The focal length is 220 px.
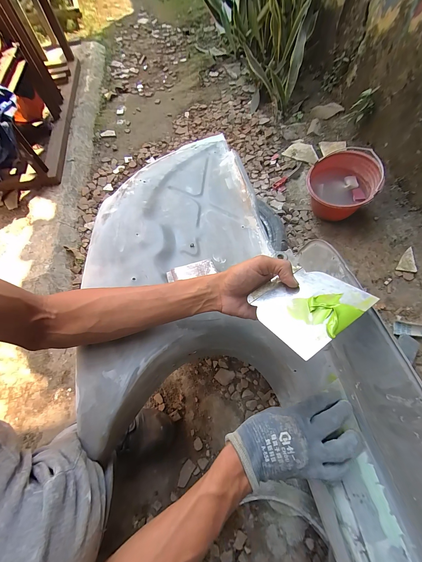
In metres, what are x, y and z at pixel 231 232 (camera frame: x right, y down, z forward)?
(0.047, -0.109, 0.503)

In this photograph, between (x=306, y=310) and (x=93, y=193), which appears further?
(x=93, y=193)

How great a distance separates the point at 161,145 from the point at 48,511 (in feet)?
4.455

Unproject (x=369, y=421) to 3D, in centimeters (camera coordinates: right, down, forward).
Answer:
(22.7, 20.2, 32.1)

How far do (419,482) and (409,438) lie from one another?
50mm

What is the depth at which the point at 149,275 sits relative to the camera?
1.392 ft

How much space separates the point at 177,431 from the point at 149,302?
0.510 metres

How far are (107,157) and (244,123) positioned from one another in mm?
748

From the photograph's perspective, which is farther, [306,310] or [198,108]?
[198,108]

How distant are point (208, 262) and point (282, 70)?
4.527 ft

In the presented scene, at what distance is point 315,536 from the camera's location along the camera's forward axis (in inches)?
21.40

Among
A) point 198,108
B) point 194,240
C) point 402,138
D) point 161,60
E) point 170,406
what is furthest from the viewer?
point 161,60

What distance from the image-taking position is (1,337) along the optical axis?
29.4 cm

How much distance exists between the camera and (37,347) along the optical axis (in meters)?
0.332

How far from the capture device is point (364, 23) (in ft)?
2.988

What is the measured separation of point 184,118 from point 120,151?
39.8 cm

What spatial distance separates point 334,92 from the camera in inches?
43.20

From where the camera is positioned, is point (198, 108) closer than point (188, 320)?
No

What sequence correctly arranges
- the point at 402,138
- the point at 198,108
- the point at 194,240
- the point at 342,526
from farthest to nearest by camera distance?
1. the point at 198,108
2. the point at 402,138
3. the point at 194,240
4. the point at 342,526

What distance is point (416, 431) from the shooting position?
249 millimetres

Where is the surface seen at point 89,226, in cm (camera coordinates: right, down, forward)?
(-53.0, -23.7, 97.6)

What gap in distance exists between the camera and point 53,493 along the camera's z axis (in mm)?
217

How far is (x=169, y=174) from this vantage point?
23.66 inches
